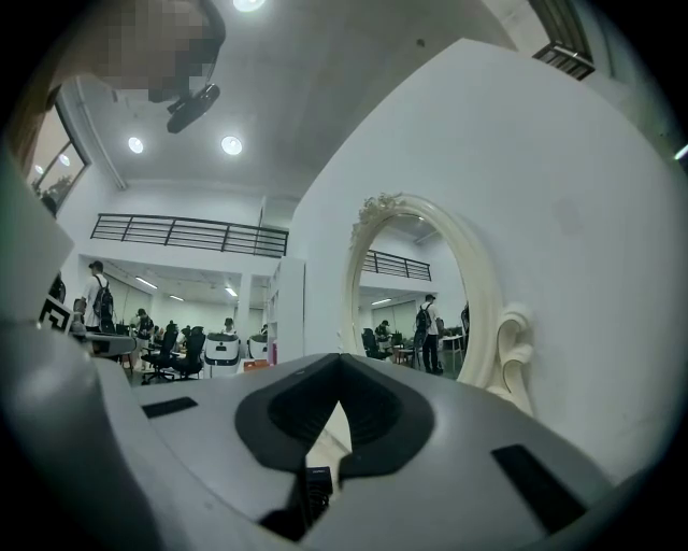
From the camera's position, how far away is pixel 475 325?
0.778 feet

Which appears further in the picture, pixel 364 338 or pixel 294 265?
pixel 294 265

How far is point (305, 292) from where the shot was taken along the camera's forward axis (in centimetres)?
160.0

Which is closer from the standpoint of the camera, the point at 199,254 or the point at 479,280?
the point at 479,280

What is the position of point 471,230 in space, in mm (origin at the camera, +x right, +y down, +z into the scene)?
(260, -87, 273)

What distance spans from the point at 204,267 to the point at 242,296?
112.2 centimetres

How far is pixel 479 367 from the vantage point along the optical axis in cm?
20.7

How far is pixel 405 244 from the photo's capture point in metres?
0.47

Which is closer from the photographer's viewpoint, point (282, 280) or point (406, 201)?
point (406, 201)

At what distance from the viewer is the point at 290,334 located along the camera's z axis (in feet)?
4.70

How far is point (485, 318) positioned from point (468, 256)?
118mm

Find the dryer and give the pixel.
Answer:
(317, 485)

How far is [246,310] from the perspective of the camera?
10.403 ft

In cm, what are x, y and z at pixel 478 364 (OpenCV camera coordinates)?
(23.6, 15.7, 21.1)

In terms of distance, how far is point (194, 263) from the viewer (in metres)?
2.91

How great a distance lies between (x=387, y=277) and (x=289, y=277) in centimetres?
126.0

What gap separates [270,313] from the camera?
204.0cm

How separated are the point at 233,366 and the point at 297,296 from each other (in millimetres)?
1883
